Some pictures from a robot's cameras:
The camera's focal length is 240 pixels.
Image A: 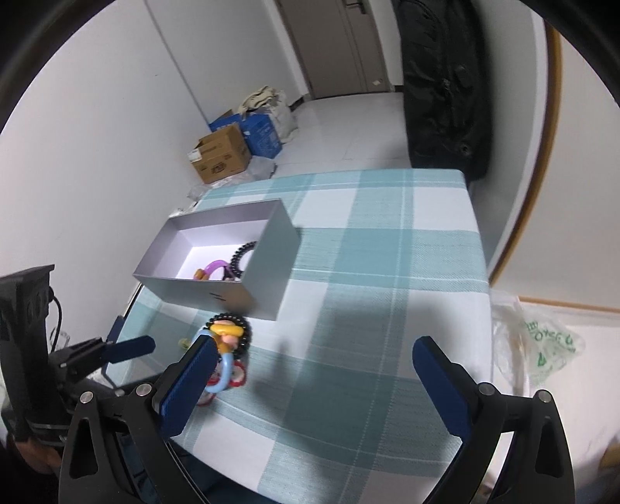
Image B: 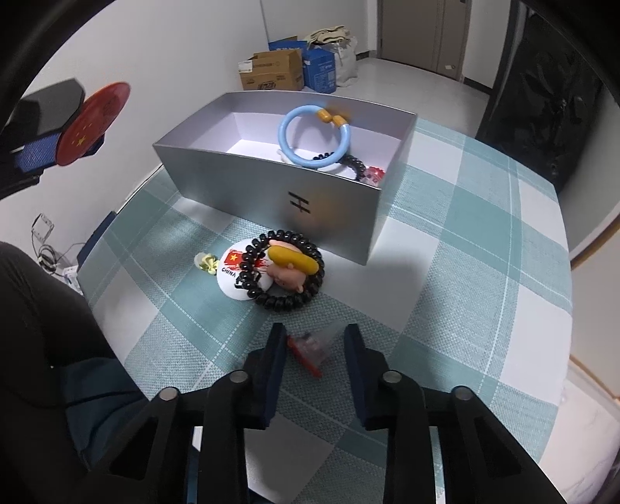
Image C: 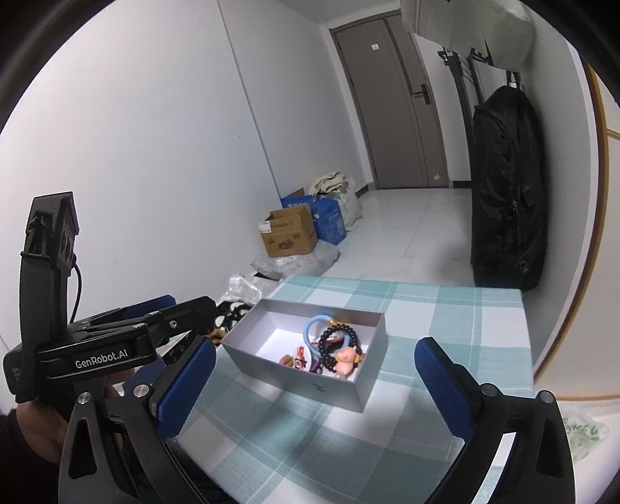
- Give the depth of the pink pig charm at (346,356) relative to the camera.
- 0.252 m
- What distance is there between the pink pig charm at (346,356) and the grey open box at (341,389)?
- 0.055 m
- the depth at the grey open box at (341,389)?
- 0.200 m
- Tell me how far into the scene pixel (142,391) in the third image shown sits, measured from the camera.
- 0.056 m
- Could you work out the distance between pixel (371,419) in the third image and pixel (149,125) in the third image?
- 1.236 m
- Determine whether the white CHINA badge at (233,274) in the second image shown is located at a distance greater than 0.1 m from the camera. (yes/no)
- yes
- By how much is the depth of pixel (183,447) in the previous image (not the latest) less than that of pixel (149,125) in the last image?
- 0.673 m
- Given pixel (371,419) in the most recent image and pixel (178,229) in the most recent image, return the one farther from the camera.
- pixel (178,229) in the most recent image
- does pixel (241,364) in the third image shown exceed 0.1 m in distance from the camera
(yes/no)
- yes
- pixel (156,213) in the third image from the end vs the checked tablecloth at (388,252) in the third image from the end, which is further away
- pixel (156,213) in the third image from the end
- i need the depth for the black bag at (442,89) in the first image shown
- 0.254 m
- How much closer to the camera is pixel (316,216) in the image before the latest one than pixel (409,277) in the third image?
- 0.949 m
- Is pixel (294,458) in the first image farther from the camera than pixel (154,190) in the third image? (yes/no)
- no
